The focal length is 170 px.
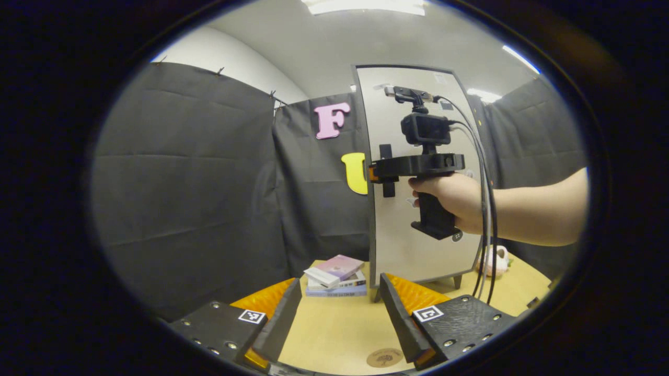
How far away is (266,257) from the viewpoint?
105.7 cm

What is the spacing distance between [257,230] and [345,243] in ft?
2.105

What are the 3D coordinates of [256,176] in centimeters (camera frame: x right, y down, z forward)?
(-55.3, -11.1, 109.5)

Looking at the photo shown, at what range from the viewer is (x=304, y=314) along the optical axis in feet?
1.786

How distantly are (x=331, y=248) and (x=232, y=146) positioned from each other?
3.554 ft

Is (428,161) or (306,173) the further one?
(306,173)

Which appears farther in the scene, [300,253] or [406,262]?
[300,253]

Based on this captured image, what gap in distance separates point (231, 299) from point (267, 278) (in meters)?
0.373

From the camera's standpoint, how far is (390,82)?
1.358 feet

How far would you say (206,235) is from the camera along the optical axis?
673 millimetres

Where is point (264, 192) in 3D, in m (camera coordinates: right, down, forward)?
(-0.510, 0.021, 1.155)

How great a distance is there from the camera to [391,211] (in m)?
0.451

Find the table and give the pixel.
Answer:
(339,323)

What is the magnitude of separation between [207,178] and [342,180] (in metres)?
0.902

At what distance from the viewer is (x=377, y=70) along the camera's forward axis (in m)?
0.418

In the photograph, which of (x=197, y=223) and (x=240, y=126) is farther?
(x=240, y=126)

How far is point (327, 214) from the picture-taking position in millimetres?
1207

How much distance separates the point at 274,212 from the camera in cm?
121.8
